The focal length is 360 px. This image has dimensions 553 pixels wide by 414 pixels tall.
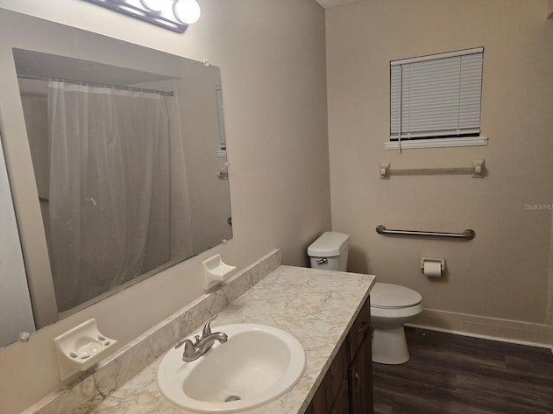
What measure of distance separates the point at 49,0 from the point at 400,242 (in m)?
2.58

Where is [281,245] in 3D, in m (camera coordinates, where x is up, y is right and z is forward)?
(-0.23, 0.03, 2.10)

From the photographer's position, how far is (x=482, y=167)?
7.98 feet

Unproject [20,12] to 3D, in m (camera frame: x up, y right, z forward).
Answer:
(0.46, -0.60, 0.85)

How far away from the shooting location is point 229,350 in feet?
4.17

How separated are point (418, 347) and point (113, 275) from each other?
2263 millimetres

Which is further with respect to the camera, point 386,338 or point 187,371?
point 386,338

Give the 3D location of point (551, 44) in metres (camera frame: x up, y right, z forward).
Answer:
(0.99, 1.67, 2.18)

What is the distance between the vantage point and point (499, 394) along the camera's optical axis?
6.77 feet

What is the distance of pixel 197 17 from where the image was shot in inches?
51.8

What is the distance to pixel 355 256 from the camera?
9.79ft

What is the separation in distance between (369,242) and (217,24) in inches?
79.3

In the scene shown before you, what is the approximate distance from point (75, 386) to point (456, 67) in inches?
106

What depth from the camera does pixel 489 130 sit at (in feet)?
7.87

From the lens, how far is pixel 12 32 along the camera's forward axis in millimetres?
836

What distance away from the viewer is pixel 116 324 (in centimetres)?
109

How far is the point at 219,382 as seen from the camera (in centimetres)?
122

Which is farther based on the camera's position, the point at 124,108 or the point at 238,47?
the point at 238,47

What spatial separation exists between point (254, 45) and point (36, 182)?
4.21 feet

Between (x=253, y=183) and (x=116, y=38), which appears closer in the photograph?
(x=116, y=38)

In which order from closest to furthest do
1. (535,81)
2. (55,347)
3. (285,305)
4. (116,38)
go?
(55,347), (116,38), (285,305), (535,81)

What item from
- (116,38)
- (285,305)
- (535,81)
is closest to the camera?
(116,38)

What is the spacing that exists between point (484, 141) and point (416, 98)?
539 mm
